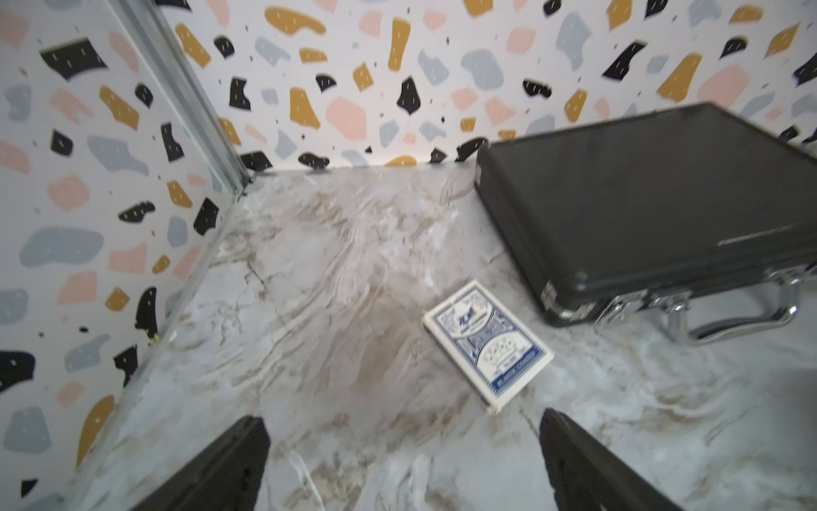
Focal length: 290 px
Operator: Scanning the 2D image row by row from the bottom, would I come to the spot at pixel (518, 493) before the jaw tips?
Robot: yes
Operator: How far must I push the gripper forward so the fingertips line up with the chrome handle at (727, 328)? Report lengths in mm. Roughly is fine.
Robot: 126
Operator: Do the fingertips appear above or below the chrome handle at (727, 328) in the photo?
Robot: below
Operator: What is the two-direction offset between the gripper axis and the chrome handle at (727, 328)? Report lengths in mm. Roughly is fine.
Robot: right by 267 and down by 61
